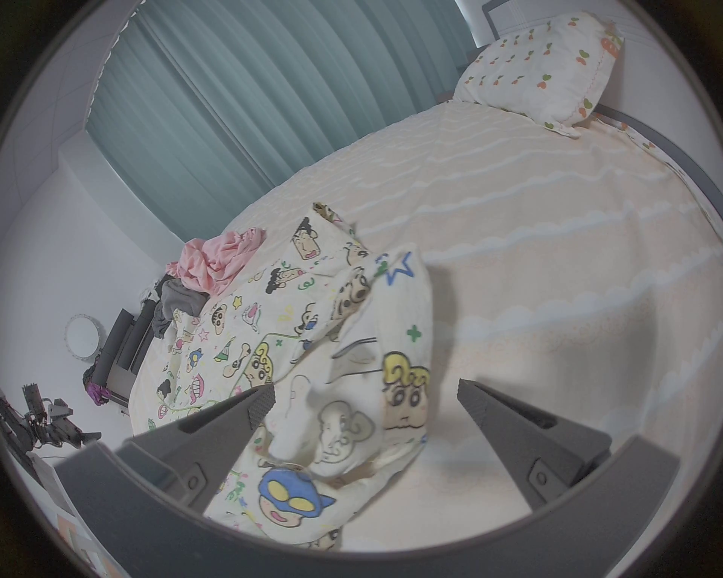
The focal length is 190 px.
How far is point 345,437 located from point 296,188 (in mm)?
813

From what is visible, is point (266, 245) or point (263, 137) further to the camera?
point (263, 137)

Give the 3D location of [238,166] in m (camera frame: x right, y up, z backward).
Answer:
(-0.972, 0.981, -1.229)

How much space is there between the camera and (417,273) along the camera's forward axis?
11.0 cm

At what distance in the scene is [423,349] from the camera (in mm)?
99

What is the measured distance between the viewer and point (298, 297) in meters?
0.214

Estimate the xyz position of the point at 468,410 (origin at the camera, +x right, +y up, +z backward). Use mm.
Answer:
(51, -58, -78)

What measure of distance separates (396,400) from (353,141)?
57.53 inches

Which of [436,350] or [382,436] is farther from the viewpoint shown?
[436,350]

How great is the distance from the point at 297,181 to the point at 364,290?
0.894 metres

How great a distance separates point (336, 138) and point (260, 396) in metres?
1.475

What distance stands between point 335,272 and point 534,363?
18.5cm

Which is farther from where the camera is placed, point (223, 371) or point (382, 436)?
point (223, 371)

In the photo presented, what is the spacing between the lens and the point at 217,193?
55.79 inches

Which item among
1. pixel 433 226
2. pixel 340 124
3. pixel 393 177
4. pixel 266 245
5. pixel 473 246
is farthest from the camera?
pixel 340 124

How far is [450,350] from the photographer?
0.121 m

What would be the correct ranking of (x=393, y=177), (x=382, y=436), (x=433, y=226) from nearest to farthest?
(x=382, y=436) < (x=433, y=226) < (x=393, y=177)

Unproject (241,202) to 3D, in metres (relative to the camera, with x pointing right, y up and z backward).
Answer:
(-1.091, 0.792, -1.510)

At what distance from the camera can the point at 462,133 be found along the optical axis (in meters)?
0.319

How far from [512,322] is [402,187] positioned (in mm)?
253

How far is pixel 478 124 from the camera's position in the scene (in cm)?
31.6

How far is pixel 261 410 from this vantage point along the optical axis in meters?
0.077

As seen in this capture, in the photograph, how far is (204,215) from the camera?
5.254 feet
